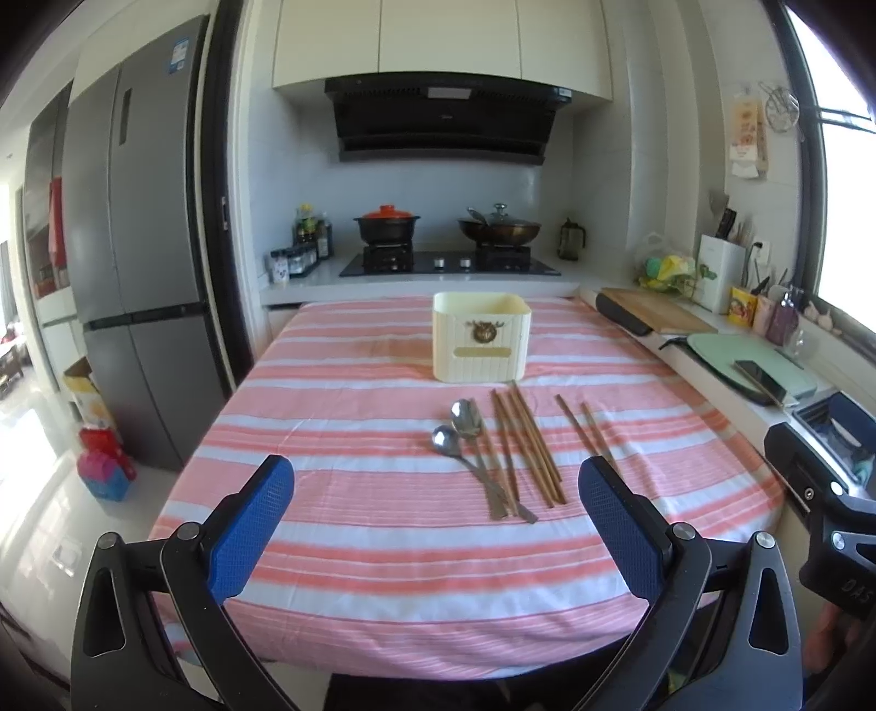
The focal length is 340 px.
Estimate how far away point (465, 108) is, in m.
1.04
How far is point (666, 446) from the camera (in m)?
0.41
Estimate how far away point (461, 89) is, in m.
0.92
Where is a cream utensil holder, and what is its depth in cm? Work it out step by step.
Pixel: (479, 332)
Opposite edges: (433, 337), (528, 337)
Span in pixels = 528 − 433 = 95 px
Actual span ≈ 15.7 cm
Depth = focal length × actual span ÷ span in pixels = 340 × 15.7 ÷ 95 = 56.2 cm
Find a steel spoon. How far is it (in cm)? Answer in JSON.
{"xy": [445, 438], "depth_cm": 41.9}
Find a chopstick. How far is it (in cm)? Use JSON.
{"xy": [512, 425], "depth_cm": 46.7}
